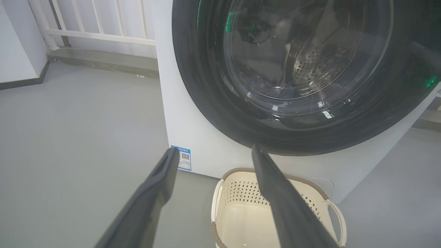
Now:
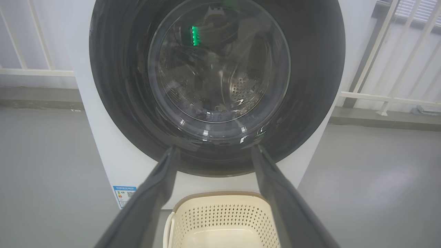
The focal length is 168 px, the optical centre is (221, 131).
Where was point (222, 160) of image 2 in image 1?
[280, 139]
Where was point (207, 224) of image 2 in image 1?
[249, 199]
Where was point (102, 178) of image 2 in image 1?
[159, 138]
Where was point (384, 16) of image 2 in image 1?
out of view
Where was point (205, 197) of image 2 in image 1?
[252, 174]
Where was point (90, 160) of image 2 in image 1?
[150, 121]
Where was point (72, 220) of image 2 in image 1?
[133, 168]
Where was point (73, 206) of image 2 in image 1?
[135, 157]
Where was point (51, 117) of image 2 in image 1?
[120, 80]
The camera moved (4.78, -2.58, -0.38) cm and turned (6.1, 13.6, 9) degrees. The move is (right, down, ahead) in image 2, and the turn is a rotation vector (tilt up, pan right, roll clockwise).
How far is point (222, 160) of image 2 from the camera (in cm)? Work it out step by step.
Match in image 1: (280, 139)
Lens distortion: small
With the camera's turn undone = (280, 139) rotated by (-6.1, -13.6, -9) degrees = (240, 150)
Disparity in x = 240 - 222 = 18 px
Pixels from centre = 240 - 221 = 19 px
Depth = (focal length * move right - pixels from centre * move ahead) / disparity = (168 * 4.78 - 19 * (-0.38)) / 18 = (803.04 - (-7.22)) / 18 = 810.26 / 18 = 45.0 cm
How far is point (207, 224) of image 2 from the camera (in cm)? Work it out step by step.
Match in image 1: (249, 199)
Lens distortion: small
With the camera's turn undone = (249, 199) rotated by (-6.1, -13.6, -9) degrees = (221, 217)
Disparity in x = 221 - 207 = 14 px
Pixels from centre = 221 - 221 = 0 px
Depth = (focal length * move right - pixels from centre * move ahead) / disparity = (168 * 4.78 - 0 * (-0.38)) / 14 = (803.04 - 0) / 14 = 803.04 / 14 = 57.4 cm
